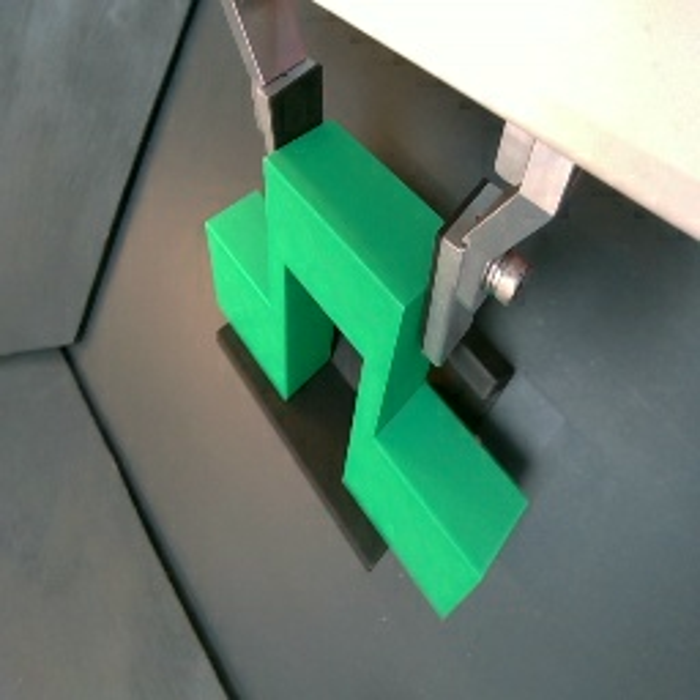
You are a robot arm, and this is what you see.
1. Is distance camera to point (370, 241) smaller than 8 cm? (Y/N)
N
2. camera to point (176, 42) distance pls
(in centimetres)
28.5 cm
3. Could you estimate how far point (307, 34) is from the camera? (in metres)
0.240 m
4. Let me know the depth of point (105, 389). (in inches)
13.5 in
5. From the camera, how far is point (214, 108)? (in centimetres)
27.6 cm
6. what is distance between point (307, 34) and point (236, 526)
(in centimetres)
22.7 cm
